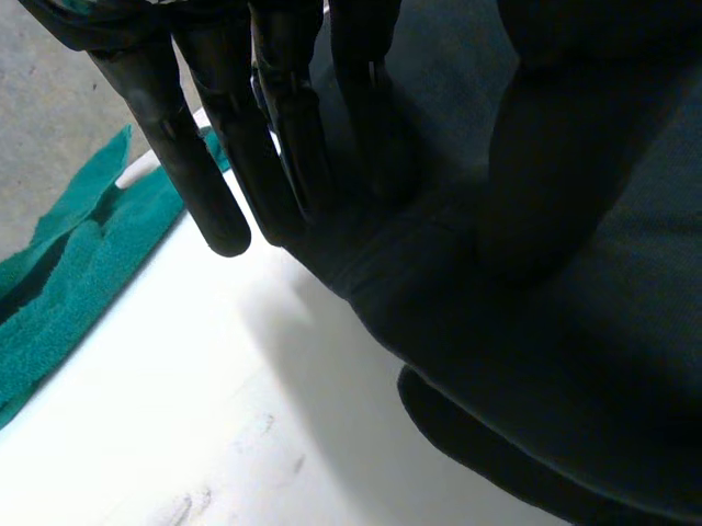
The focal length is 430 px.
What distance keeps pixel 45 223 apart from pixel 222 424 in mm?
396

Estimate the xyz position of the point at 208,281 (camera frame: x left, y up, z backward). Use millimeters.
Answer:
(86, -9, -258)

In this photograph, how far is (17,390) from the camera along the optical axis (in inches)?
10.09

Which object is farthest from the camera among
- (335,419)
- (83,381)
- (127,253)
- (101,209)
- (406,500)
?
(101,209)

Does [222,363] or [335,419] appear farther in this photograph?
[222,363]

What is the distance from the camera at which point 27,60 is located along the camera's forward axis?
0.519 m

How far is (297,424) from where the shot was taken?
161 mm

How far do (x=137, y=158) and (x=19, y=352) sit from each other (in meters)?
0.423

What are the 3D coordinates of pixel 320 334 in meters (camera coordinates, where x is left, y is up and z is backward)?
(0.013, -0.029, -0.184)

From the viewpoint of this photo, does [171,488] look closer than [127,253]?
Yes

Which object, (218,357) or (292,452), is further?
(218,357)

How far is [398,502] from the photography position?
0.128 m

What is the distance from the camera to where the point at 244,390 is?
0.608ft

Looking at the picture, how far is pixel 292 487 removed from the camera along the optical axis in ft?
0.482

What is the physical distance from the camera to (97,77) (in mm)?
559

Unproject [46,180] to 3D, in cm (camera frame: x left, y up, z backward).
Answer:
(41.0, 11.6, -57.2)

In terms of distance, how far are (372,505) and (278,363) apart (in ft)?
0.243

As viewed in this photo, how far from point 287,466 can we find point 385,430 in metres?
0.039

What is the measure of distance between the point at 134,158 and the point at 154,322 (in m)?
0.447

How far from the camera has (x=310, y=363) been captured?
0.177 meters

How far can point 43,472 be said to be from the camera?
215 mm

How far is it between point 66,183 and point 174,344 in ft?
1.589

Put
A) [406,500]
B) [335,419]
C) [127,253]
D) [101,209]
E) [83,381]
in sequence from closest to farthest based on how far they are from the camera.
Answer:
[406,500]
[335,419]
[83,381]
[127,253]
[101,209]
